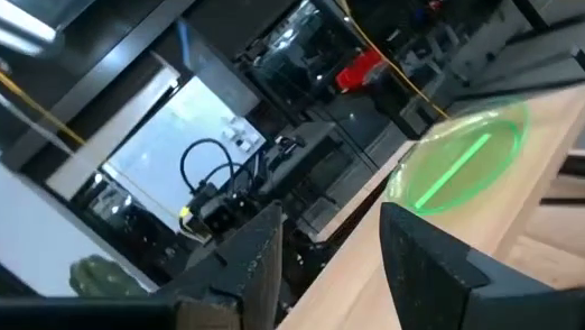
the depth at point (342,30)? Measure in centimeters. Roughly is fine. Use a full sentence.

Point (342,30) sits 329 centimeters from the camera.

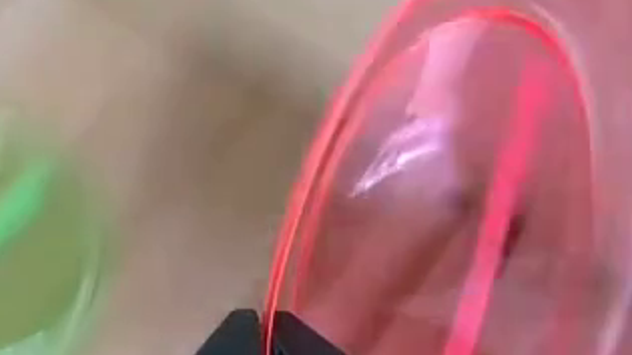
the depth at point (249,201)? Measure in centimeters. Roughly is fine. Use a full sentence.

Point (249,201) sits 41 centimeters from the camera.

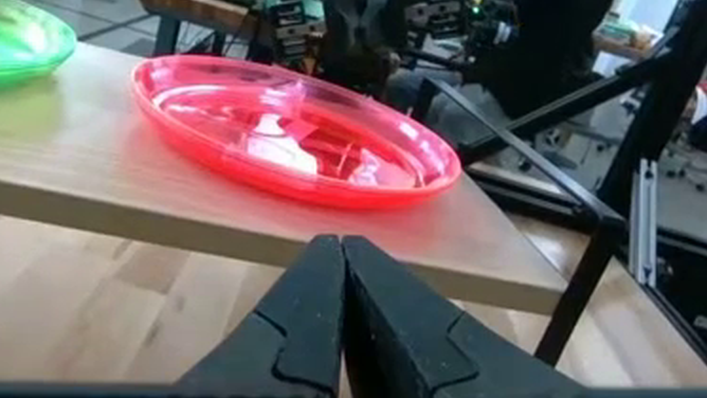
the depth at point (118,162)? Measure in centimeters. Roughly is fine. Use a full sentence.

Point (118,162) sits 22 centimeters from the camera.

